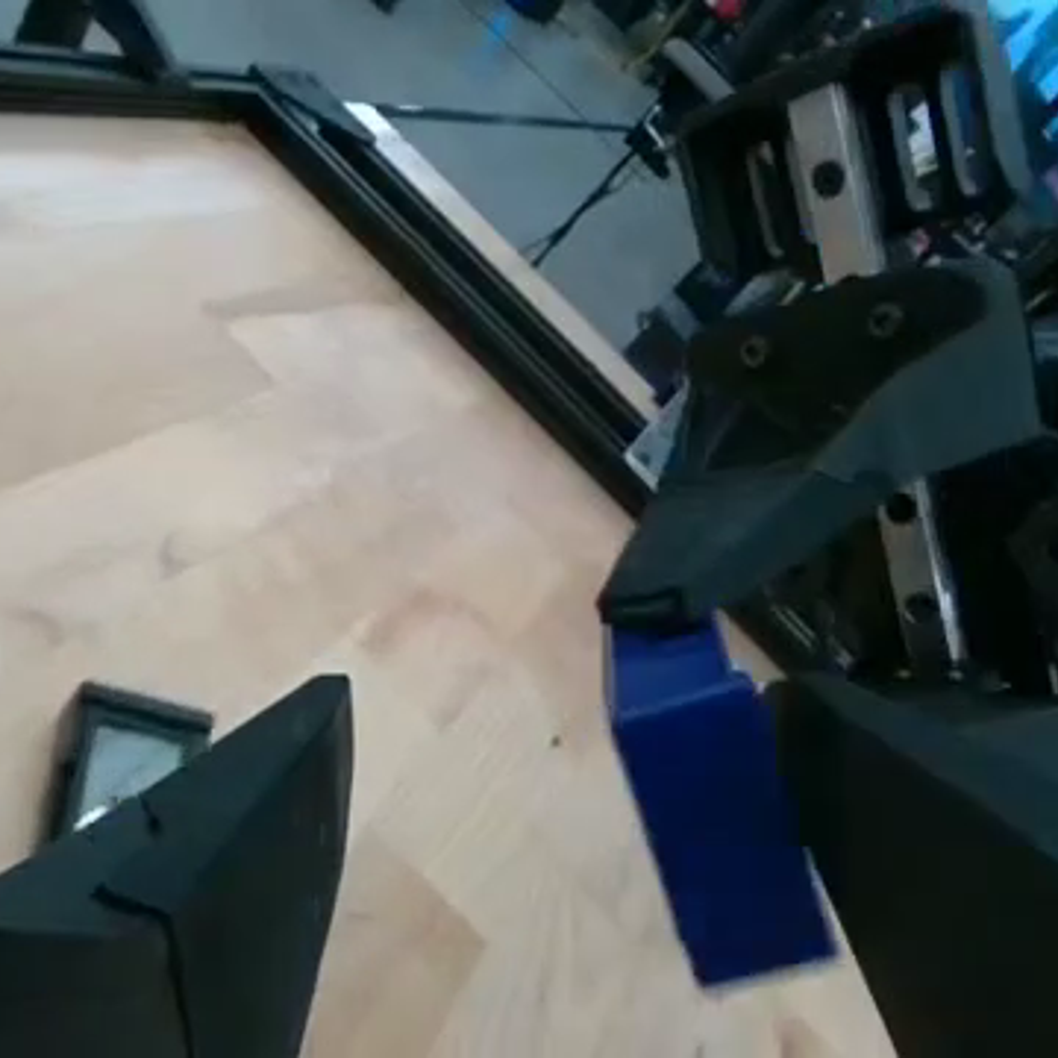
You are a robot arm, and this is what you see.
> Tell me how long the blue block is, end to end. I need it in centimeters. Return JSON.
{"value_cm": 3.8}
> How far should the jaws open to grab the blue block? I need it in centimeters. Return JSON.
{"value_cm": 1.5}
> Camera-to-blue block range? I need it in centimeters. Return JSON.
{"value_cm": 9.8}
